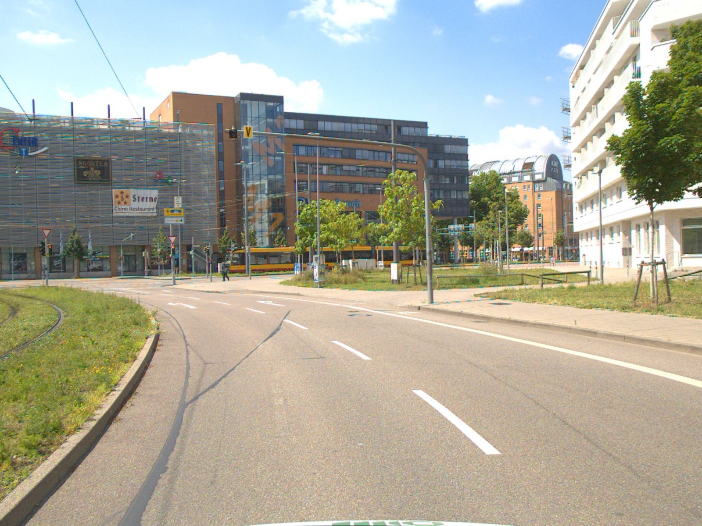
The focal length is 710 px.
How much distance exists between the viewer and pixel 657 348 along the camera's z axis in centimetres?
1276

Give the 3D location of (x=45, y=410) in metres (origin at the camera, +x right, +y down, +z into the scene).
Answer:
(-3.04, 1.40, 7.07)

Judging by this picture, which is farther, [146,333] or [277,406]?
[146,333]

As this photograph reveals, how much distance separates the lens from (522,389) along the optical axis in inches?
344

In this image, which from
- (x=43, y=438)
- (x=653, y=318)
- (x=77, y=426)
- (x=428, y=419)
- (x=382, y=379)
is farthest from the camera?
(x=653, y=318)

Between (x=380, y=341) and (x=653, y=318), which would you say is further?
(x=653, y=318)

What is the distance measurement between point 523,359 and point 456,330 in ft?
17.7

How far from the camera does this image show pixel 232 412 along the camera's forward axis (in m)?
7.55

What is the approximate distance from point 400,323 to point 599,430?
1257cm

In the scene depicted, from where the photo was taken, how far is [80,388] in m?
8.52

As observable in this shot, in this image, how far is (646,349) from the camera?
12.4 meters

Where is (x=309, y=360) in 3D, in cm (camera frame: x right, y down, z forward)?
(-69, 153, 1174)

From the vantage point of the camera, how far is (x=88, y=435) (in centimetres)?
608

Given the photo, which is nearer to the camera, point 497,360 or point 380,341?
point 497,360

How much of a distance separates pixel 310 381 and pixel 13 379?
3718 mm

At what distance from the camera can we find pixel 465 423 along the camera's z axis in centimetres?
689

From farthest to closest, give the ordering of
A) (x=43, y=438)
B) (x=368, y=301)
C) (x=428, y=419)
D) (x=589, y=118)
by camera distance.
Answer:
(x=589, y=118) → (x=368, y=301) → (x=428, y=419) → (x=43, y=438)

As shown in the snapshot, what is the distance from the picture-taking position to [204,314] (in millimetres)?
23613

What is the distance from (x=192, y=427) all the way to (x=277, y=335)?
9.15 metres

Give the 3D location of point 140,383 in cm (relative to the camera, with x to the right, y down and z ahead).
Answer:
(-281, 153, 945)

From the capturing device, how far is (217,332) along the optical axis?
55.9ft

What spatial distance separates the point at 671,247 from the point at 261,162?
3256cm

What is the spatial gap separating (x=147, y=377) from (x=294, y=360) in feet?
8.61
